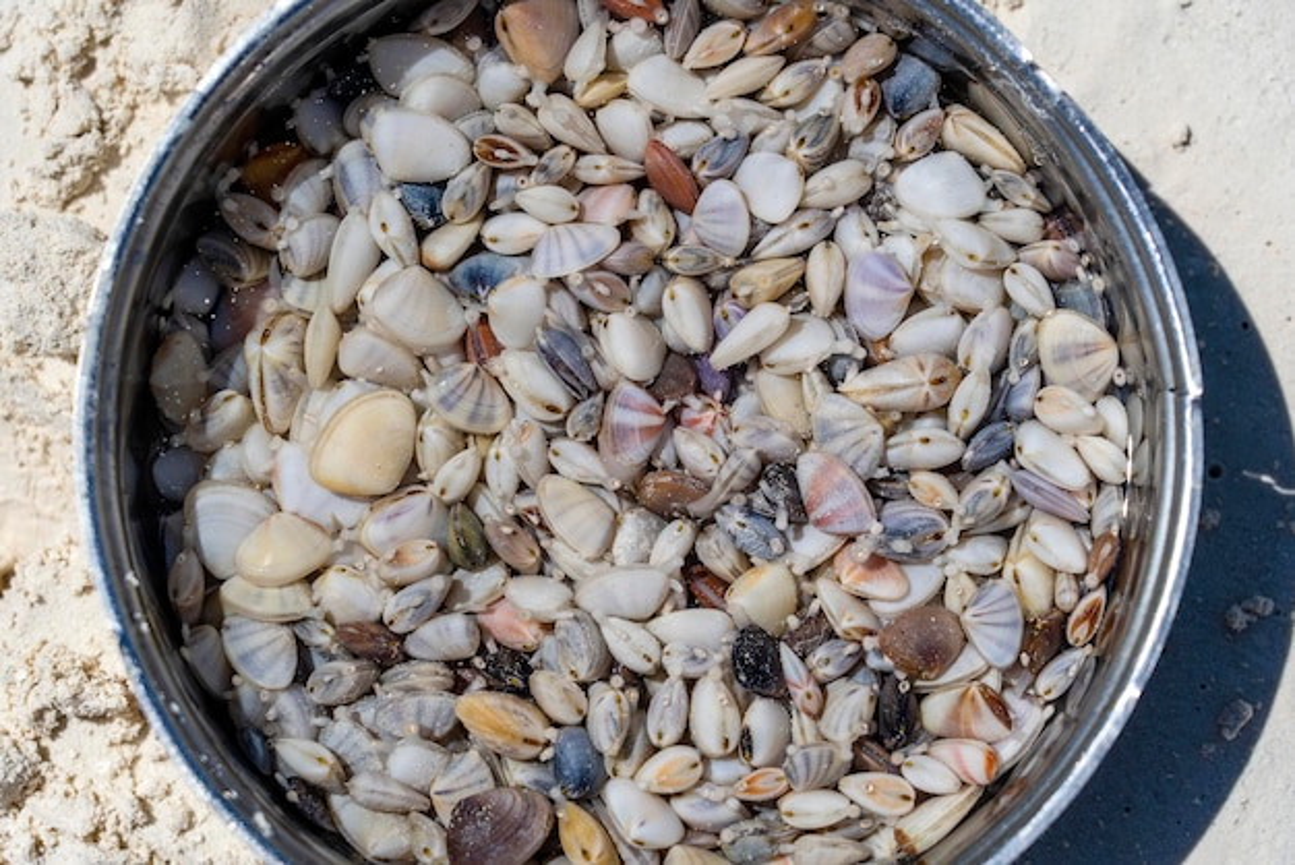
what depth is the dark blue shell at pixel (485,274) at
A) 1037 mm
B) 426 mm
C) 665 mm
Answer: B
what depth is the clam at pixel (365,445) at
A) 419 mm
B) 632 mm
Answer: A
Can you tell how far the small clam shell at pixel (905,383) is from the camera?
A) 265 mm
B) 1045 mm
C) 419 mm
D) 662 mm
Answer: C
